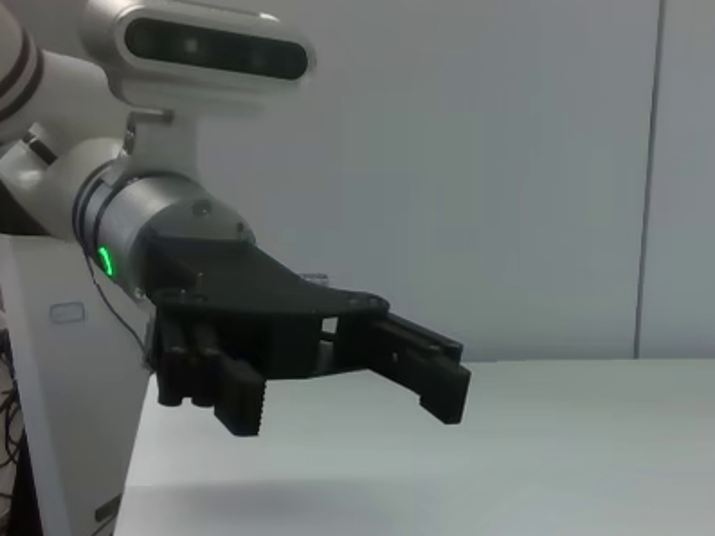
- Find the distance between the point at (694, 481) and the camera. Answer in inches.
- 24.3 inches
- distance from camera to the point at (571, 428) (inches)?
- 27.9 inches
- What's the depth of the point at (65, 303) in this frame (inches)?
- 64.7 inches
- Using depth, how far is the point at (65, 303) from the point at (622, 398) (inches)?
- 41.9 inches
